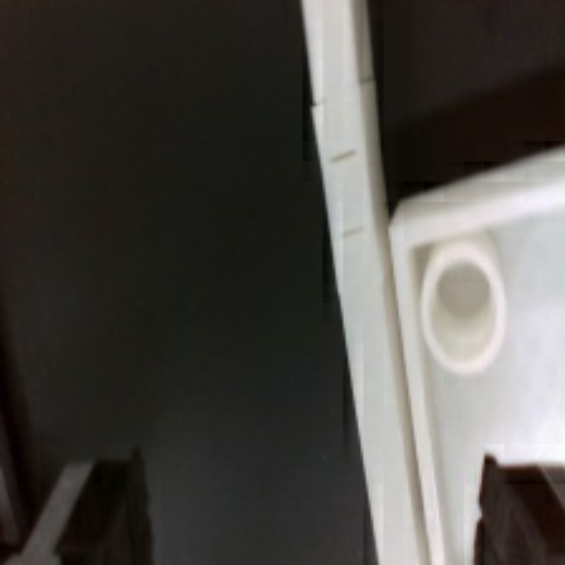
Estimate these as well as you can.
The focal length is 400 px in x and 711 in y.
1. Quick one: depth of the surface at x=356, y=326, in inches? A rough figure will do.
about 7 in
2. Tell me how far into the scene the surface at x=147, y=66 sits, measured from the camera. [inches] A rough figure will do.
about 10 in
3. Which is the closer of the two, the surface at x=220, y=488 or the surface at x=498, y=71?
the surface at x=498, y=71
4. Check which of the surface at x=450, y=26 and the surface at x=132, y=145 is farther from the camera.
the surface at x=132, y=145
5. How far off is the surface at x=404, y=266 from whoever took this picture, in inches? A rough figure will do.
about 7 in
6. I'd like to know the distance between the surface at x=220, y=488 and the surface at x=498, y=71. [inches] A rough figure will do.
about 9 in
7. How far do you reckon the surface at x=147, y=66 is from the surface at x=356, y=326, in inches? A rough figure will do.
about 6 in
